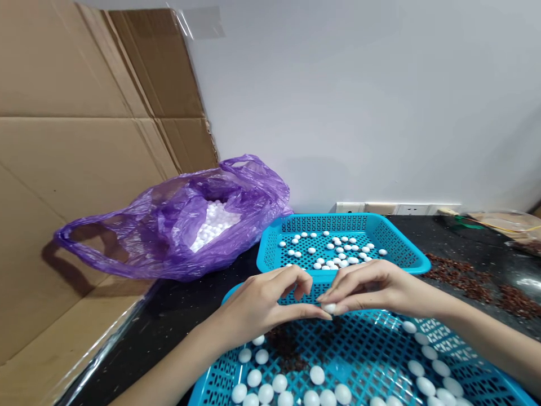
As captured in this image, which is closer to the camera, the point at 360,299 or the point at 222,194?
the point at 360,299

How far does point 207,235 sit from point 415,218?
0.592 meters

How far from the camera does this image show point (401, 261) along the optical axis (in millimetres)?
320

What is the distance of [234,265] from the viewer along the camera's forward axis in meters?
0.379

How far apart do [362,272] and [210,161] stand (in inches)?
17.77

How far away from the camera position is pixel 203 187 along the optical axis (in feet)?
1.599

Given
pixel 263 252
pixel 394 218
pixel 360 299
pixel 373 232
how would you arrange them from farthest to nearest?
pixel 394 218
pixel 373 232
pixel 263 252
pixel 360 299

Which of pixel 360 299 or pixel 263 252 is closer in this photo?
pixel 360 299

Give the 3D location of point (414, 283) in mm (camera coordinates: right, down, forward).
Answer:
(150, 111, 174)

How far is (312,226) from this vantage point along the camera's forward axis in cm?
44.9

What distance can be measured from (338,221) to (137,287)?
0.442 meters

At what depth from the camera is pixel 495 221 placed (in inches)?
16.17

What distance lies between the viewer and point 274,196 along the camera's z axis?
358 millimetres

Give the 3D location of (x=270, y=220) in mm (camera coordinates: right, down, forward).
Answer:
(1, 43, 331)

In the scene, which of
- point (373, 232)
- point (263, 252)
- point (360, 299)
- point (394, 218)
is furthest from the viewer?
point (394, 218)

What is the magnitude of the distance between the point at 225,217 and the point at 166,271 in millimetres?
205

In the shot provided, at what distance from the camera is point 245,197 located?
1.548 feet

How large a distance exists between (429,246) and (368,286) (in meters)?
0.301

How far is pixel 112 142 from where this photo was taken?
1.319 ft

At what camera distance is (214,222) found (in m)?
0.468

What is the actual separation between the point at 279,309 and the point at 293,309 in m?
0.015

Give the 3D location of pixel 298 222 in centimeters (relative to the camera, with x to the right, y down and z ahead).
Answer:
(7.2, 6.5, 45.0)

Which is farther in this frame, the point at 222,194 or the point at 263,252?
the point at 222,194
